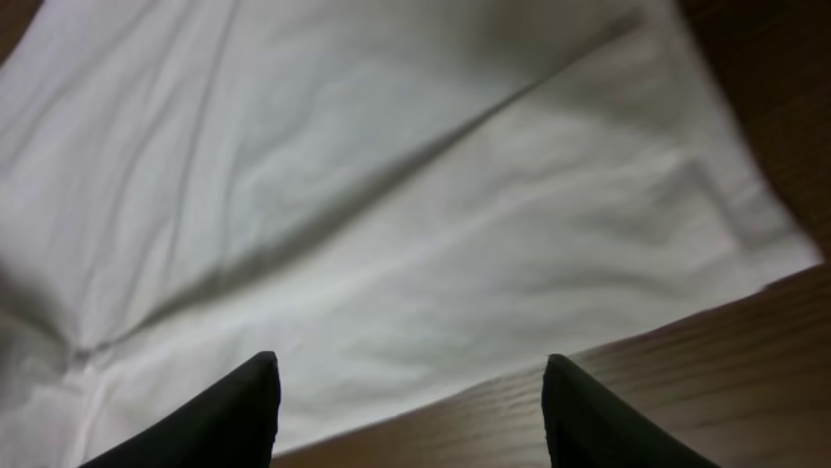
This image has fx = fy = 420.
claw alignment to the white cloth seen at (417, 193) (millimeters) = 2 right, 2 up
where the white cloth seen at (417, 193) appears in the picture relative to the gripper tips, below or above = above
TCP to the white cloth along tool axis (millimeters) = 127
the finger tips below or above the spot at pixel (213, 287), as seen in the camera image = below
